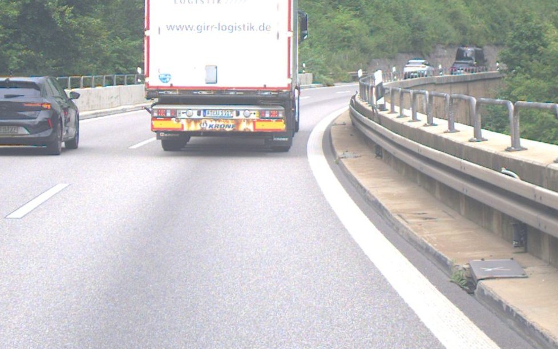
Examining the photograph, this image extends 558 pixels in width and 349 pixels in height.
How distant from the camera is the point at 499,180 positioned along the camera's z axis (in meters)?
16.0

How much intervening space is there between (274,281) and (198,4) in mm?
18775

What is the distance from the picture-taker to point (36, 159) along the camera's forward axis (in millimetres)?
32324

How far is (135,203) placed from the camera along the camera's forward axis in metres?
22.4

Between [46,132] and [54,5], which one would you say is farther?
[54,5]

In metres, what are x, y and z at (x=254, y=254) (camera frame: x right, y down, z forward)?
(-0.21, 0.67, 16.54)

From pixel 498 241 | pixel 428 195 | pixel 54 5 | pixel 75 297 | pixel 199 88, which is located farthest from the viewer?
pixel 54 5

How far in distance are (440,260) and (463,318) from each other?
364cm

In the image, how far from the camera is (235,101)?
36.6 meters

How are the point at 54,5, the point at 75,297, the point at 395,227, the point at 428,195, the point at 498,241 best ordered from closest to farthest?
the point at 75,297, the point at 498,241, the point at 395,227, the point at 428,195, the point at 54,5

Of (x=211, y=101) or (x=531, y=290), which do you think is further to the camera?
(x=211, y=101)

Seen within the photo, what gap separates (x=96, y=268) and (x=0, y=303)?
2475mm

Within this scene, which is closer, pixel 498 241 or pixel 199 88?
pixel 498 241

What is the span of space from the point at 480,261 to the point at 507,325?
302cm

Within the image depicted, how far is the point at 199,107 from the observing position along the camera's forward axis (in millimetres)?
33087

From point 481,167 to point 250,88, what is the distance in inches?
620

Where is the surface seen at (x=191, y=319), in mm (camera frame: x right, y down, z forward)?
(-534, 884, 12033)

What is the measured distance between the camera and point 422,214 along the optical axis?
1954 centimetres

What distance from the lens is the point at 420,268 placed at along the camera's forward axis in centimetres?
1544

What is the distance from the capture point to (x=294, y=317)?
1240 centimetres

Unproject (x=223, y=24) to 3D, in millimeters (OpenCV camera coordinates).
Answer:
(-917, -2492, 32752)

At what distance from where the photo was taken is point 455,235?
679 inches

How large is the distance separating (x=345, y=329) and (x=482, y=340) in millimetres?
852
